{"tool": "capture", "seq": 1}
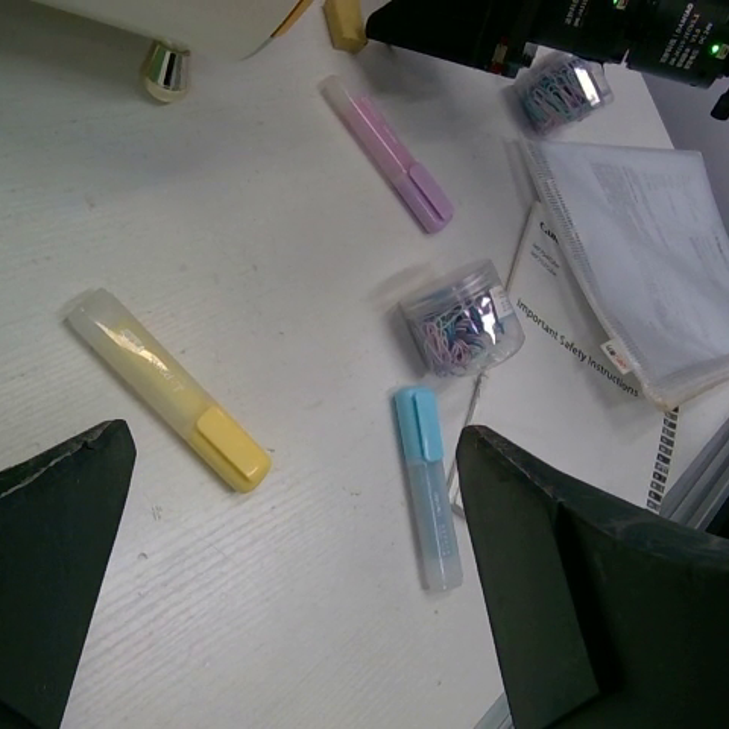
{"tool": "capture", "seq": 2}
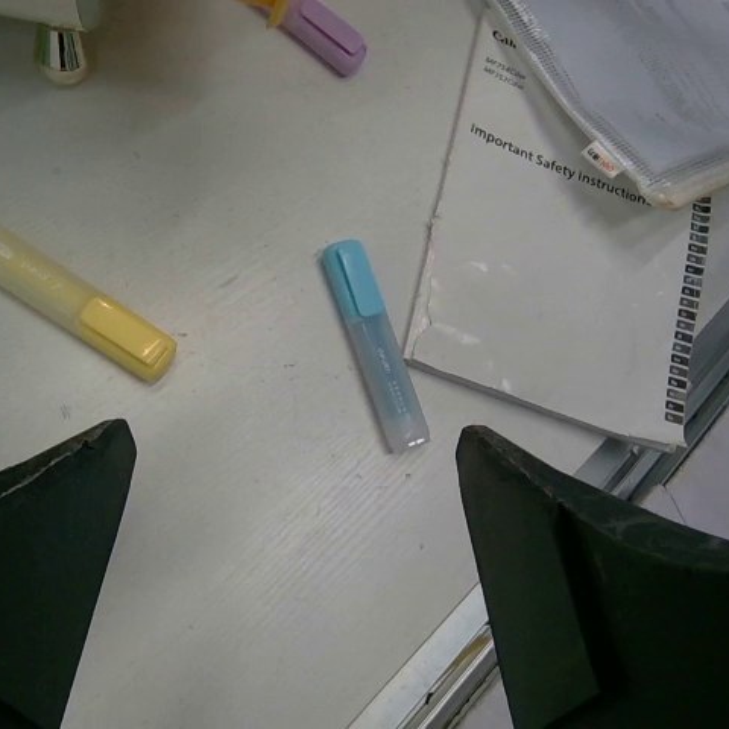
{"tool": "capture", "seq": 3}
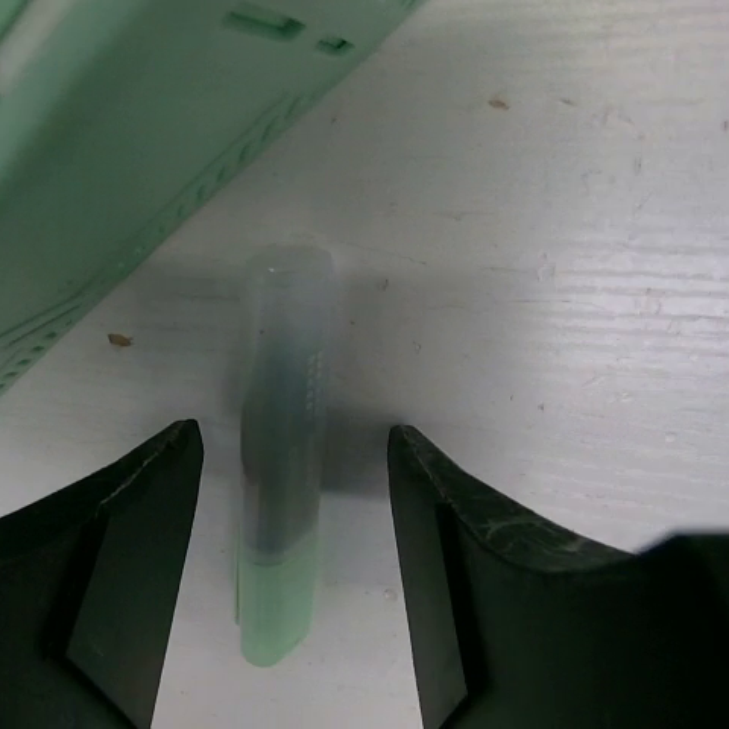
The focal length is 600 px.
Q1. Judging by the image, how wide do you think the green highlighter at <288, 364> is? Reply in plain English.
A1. About 21 millimeters across.

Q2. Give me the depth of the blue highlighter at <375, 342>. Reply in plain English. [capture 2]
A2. 316 millimeters.

